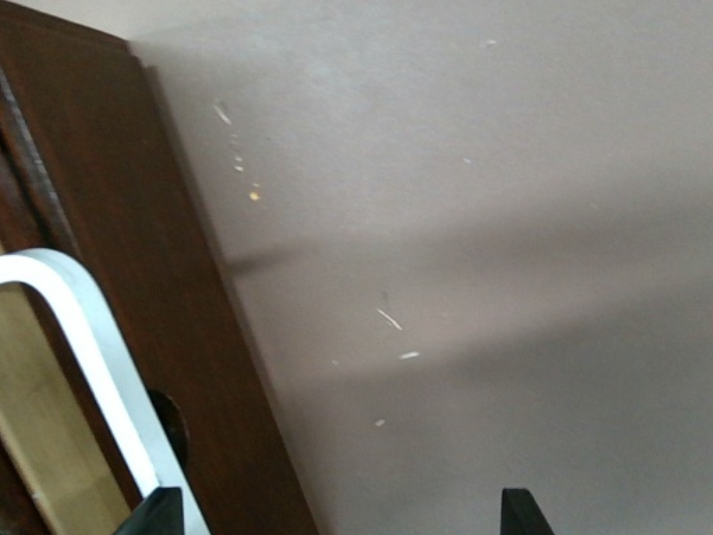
<question>Is the separation between the white handle and the tool tip below 7.5 cm?</question>
<answer>No.</answer>
